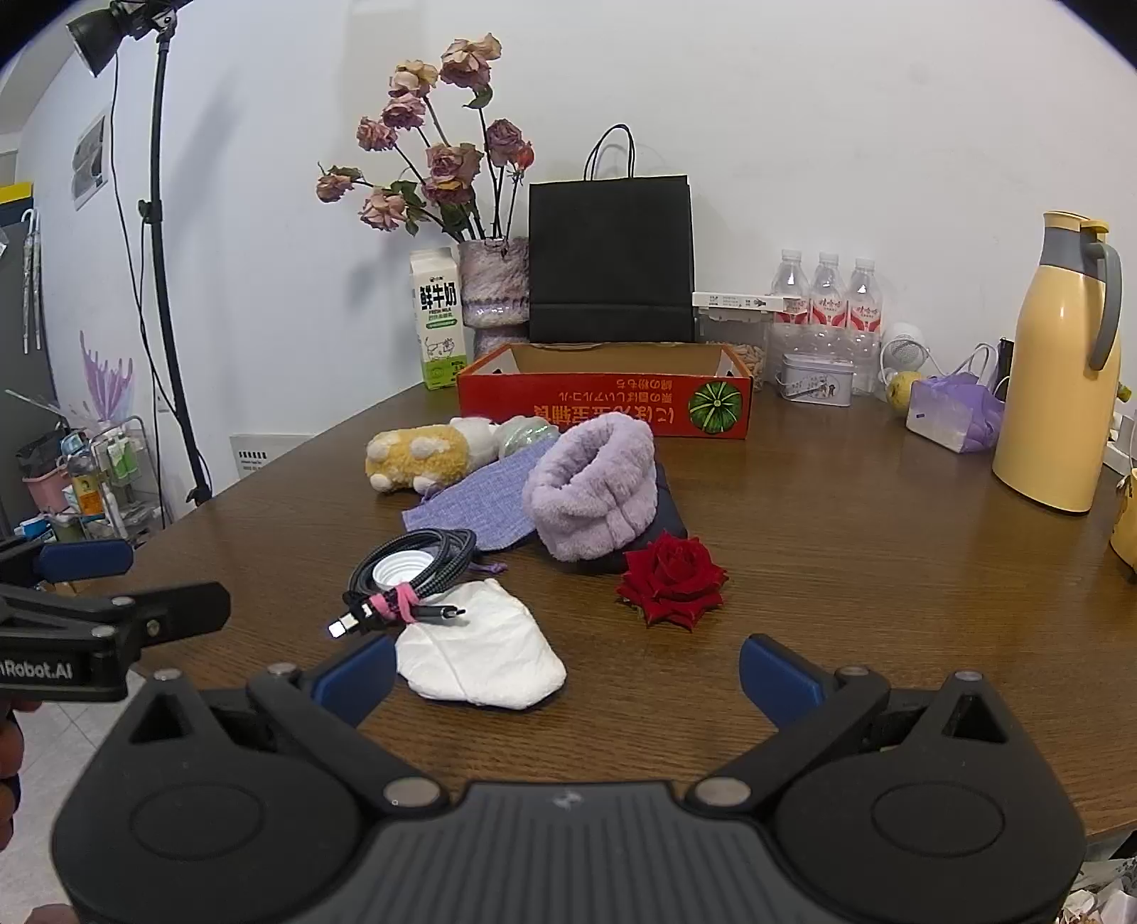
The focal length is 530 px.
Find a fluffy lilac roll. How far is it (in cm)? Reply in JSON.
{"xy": [594, 484], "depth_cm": 29.6}
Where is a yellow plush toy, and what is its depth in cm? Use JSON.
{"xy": [416, 455], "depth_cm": 42.5}
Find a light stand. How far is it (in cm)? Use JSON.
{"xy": [163, 284], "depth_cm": 67.8}
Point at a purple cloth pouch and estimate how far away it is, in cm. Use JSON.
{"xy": [484, 505], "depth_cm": 40.4}
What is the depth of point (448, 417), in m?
0.682
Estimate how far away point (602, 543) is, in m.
0.312
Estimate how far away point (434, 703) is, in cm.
24.1
